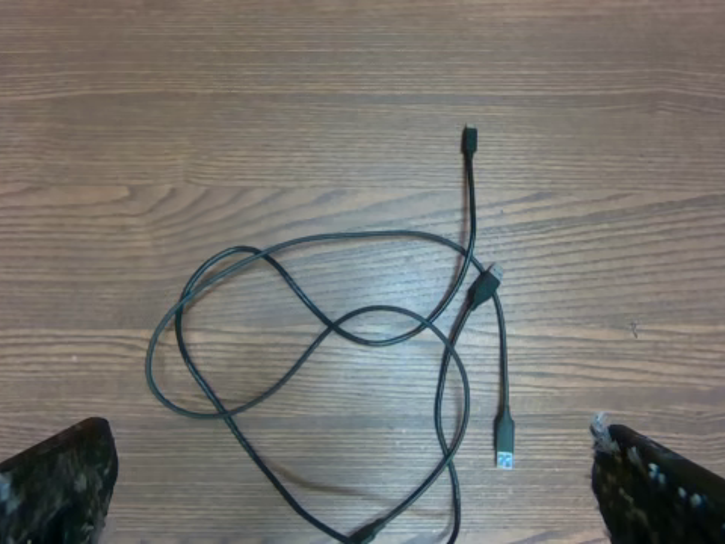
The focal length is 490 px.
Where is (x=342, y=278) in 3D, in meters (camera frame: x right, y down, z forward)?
(-0.017, 0.006, 0.417)

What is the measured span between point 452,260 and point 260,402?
7.85 inches

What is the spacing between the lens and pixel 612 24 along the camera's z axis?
1.562ft

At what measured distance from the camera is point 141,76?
0.441 meters

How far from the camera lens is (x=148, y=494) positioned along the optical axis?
1.244 feet

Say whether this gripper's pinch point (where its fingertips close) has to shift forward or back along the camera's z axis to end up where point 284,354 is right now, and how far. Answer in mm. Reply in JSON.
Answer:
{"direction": "forward", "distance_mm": 308}

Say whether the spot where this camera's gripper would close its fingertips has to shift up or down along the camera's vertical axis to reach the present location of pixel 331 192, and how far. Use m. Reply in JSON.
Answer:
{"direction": "up", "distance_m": 0.103}

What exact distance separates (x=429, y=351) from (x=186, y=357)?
0.199 m

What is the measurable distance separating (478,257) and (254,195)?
0.201 meters

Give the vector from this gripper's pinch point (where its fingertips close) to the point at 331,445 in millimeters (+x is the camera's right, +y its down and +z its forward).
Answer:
(-23, 105, 298)

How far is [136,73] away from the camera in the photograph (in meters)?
0.441

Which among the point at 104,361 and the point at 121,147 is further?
the point at 121,147

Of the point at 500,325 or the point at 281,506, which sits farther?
the point at 500,325

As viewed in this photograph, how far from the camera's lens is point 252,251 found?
16.39 inches

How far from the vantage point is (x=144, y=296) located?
40.6 cm

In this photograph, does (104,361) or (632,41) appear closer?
(104,361)

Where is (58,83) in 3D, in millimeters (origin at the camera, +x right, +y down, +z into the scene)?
(-273, -169, 436)

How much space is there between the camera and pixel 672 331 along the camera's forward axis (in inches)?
16.71

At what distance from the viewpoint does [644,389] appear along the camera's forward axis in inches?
16.31

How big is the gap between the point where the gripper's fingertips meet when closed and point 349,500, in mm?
326

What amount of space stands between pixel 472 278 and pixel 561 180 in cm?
12.5

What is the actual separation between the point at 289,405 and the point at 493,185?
0.851ft

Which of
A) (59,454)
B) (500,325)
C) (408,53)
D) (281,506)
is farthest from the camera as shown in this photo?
(408,53)

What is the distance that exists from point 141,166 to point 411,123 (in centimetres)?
24.2

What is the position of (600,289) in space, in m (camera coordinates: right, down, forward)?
(0.207, 0.015, 0.428)

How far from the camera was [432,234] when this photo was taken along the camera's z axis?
1.403 feet

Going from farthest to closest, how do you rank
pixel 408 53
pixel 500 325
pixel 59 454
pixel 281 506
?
pixel 408 53 > pixel 500 325 > pixel 281 506 > pixel 59 454
